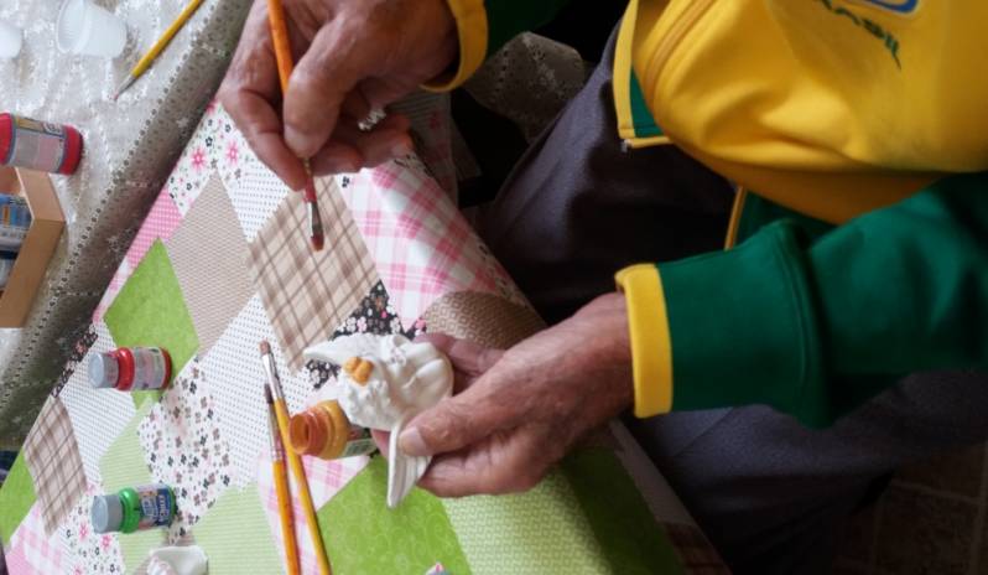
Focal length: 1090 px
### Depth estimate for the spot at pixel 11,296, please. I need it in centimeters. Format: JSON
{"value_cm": 112.9}

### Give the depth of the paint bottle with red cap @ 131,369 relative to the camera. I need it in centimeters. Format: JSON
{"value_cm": 93.7}

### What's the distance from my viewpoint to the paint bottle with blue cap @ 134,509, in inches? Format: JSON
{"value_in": 35.6}

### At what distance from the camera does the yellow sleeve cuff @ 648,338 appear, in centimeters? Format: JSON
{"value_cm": 54.4}

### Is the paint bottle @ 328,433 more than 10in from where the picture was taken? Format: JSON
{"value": true}

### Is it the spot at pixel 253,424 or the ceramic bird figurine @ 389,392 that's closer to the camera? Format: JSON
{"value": "ceramic bird figurine @ 389,392"}

